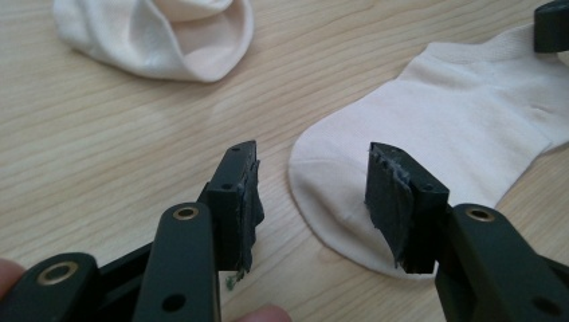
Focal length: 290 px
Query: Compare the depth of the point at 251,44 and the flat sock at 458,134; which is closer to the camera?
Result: flat sock at 458,134
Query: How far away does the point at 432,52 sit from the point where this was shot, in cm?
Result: 18.6
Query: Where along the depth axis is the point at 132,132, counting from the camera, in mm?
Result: 136
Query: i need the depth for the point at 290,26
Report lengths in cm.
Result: 19.4
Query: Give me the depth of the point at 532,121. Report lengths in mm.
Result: 160
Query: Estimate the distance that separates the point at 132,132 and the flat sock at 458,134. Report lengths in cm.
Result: 16.3
